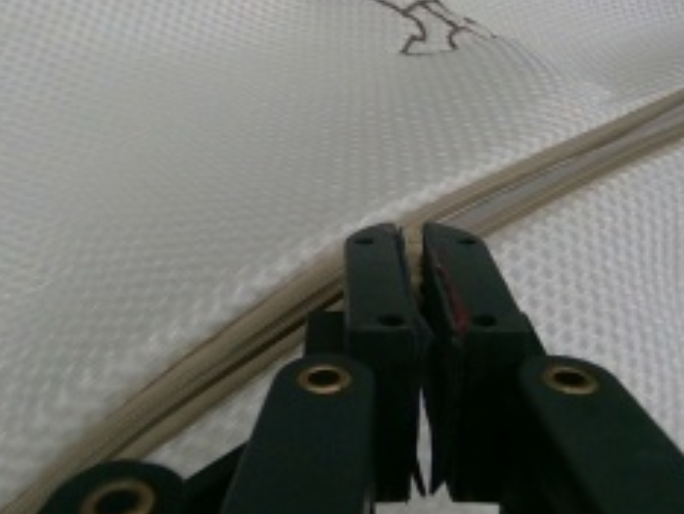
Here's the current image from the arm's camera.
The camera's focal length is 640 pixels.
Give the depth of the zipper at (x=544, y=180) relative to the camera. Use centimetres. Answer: 18.2 centimetres
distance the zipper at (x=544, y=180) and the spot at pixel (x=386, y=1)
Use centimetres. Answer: 11.8 centimetres
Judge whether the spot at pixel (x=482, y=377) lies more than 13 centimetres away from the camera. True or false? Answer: False
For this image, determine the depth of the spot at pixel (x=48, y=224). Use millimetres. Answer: 180 millimetres
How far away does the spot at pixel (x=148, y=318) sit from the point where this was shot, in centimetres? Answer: 14.3 centimetres
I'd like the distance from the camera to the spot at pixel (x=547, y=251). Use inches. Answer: 6.8 inches
